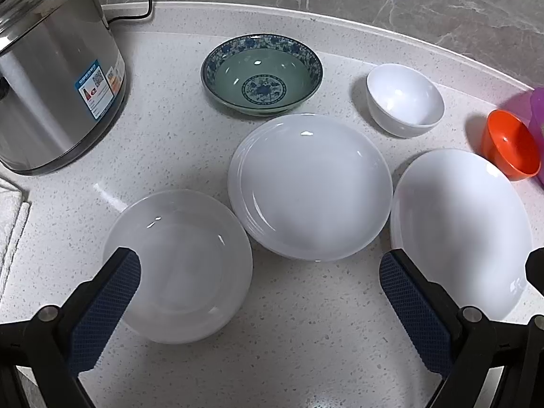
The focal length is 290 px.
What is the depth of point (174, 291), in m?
0.276
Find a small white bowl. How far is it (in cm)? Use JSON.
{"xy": [405, 98], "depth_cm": 42.8}
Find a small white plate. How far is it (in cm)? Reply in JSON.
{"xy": [178, 263], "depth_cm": 29.1}
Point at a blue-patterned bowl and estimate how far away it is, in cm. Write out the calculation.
Pixel: (262, 80)
Endpoints: (201, 75), (322, 75)
Size in the image = 322 - 201 = 121 px
True size ≈ 17.4 cm
Distance = focal length * true size / size in the image = 290 * 17.4 / 121 = 41.7 cm
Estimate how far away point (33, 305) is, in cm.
25.5
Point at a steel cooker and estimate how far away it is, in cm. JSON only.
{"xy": [27, 73], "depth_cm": 22.7}
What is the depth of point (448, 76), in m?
0.486
